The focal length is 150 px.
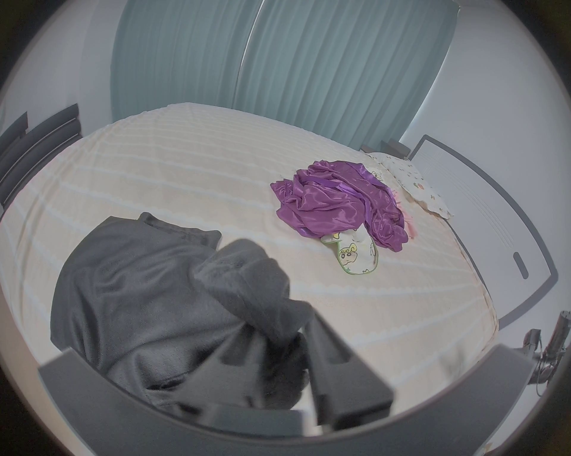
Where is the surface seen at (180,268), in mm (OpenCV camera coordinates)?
(-115, 44, 147)

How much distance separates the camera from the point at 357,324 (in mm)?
191

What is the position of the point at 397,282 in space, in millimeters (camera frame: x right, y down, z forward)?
(239, 115, 274)

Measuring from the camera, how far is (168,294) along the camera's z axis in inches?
4.98

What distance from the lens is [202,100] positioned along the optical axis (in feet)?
3.543

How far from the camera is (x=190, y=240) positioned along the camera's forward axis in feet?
0.617

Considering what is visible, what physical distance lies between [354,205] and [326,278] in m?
0.132

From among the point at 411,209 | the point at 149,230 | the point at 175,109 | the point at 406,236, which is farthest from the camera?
the point at 175,109

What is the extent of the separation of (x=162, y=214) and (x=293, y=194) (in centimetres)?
23.1

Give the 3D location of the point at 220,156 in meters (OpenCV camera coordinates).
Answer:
(-0.177, -0.196, 0.380)

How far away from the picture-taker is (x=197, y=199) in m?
0.256

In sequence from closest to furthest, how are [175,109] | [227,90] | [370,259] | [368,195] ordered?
[370,259] → [368,195] → [175,109] → [227,90]

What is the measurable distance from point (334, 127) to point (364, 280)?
5.001 ft

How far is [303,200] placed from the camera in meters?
0.259

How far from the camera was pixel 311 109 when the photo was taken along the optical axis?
117.9 centimetres

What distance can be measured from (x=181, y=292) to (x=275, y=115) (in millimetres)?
1555

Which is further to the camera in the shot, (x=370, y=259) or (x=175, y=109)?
(x=175, y=109)

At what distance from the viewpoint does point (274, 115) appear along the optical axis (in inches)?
48.34

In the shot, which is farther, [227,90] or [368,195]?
[227,90]

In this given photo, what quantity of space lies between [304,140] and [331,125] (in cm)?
80.6

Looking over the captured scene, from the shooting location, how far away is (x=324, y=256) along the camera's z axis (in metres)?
0.262

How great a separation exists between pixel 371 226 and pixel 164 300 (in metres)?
0.384

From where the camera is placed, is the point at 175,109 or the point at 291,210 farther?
the point at 175,109
